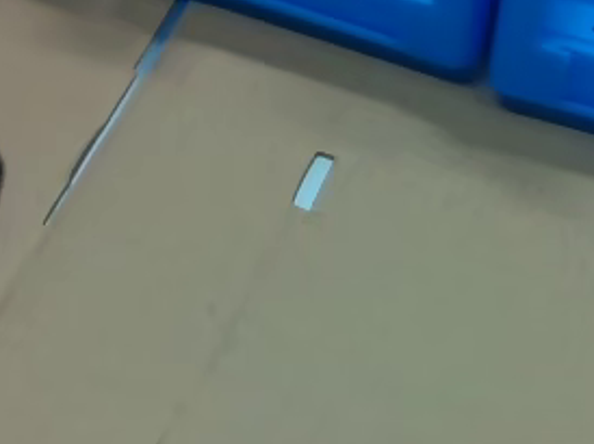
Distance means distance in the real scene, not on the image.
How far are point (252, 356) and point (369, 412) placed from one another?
46mm

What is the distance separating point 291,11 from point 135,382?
165 mm

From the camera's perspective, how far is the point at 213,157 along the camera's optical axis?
52.0 centimetres

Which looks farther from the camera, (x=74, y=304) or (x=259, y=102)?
(x=259, y=102)

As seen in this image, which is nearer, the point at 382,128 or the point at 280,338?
the point at 280,338

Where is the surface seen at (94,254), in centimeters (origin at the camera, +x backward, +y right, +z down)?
(-49.5, -7.3, 1.2)

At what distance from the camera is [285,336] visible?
475 millimetres

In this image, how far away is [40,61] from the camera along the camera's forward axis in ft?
1.791

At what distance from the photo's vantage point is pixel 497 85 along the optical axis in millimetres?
517

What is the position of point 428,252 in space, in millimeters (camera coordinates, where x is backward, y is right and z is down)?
(-497, 49, 11)

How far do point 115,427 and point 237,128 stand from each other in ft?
0.442

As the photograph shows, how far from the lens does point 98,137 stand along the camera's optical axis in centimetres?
52.6

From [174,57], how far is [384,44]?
0.279 feet

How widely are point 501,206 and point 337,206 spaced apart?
6.3cm

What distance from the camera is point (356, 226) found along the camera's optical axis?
50.3 cm

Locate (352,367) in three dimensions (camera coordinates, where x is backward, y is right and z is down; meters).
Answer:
(-0.468, 0.019, 0.051)

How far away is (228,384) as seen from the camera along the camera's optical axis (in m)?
0.464

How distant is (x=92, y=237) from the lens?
499 millimetres

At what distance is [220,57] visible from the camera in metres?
0.550

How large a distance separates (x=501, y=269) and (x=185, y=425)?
131mm
